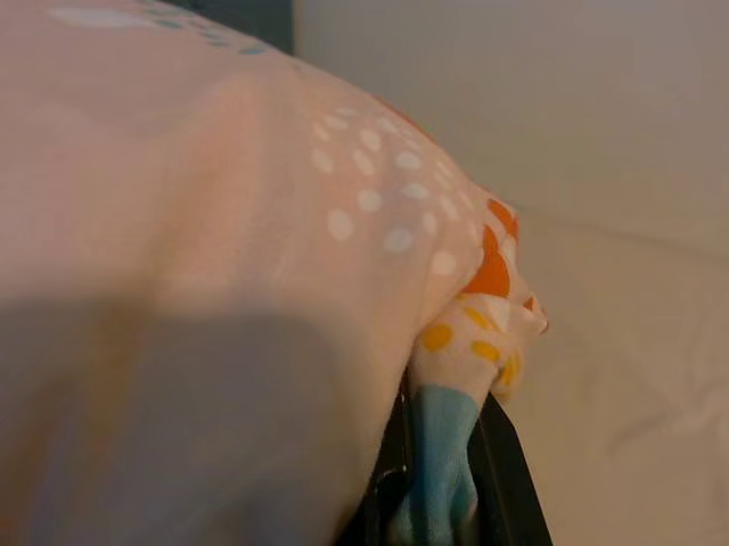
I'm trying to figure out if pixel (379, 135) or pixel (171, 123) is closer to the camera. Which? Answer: Pixel (171, 123).
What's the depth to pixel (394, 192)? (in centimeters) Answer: 9.8cm.
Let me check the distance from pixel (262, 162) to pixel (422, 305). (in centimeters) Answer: 3.8cm.
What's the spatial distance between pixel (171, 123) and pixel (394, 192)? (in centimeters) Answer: 4.4cm.
